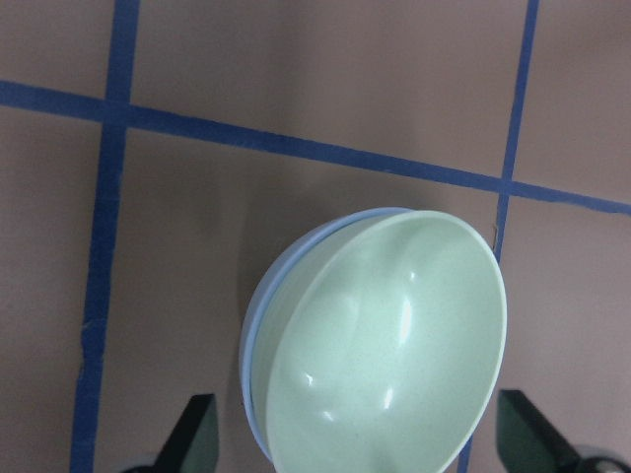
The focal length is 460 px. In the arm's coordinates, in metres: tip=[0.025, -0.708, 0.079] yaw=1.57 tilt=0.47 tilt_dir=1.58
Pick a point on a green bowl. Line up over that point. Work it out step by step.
Green bowl: at (382, 334)
Going straight down, the gripper lands at: (264, 332)
Gap right in the image: about 0.065 m
Gap up in the image: about -0.008 m
Image right, in the arm's axes = (cos(yaw), sin(yaw)) = (cos(1.57), sin(1.57)) = (0.001, 1.000)
Image up, in the arm's axes = (-sin(yaw), cos(yaw)) = (-1.000, 0.001)
Move = gap right * image right + gap up * image up = 0.065 * (0.001, 1.000) + (-0.008) * (-1.000, 0.001) = (0.008, 0.065) m
Goal = tip + move = (0.025, -0.708) + (0.008, 0.065) = (0.033, -0.643) m
Distance to move = sqrt(0.008^2 + 0.065^2) = 0.065 m
Lined up before the move (within 0.02 m)? 0.065 >= 0.02, so no
